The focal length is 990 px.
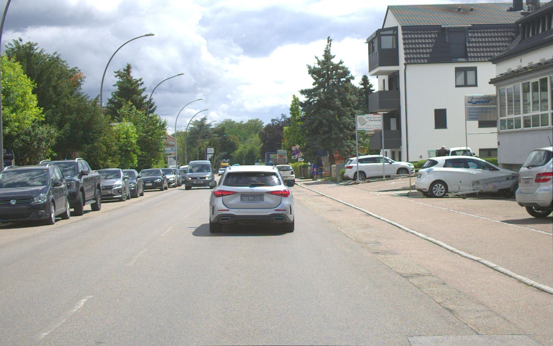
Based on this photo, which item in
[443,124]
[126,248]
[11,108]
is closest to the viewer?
[126,248]

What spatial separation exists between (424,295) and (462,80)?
57.9m

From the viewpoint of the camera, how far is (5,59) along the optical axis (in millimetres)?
43015

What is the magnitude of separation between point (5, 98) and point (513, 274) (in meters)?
31.3

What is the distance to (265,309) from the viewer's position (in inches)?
402

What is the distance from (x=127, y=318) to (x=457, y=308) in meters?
3.34

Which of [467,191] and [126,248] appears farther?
[467,191]

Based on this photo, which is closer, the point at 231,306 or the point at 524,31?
the point at 231,306

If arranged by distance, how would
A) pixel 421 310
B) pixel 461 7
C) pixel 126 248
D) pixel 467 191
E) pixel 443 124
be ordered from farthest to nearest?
pixel 461 7, pixel 443 124, pixel 467 191, pixel 126 248, pixel 421 310

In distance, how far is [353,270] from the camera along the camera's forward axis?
44.6 ft

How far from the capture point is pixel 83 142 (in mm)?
49165

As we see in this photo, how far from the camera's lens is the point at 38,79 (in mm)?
42694

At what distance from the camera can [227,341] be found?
8315 mm

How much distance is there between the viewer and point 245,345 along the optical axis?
26.7ft

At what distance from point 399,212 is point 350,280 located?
15.4 m

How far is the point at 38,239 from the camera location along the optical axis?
20.5 m

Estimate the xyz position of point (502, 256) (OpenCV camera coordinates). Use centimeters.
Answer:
(356, 135, 1545)

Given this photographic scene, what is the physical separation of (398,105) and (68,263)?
186 feet

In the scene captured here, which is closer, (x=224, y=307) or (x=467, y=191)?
(x=224, y=307)

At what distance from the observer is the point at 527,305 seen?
33.8 feet

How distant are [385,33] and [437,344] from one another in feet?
207

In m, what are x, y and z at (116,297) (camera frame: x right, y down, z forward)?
(-1.76, 1.41, 10.96)

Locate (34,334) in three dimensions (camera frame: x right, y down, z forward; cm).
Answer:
(-210, 144, 865)
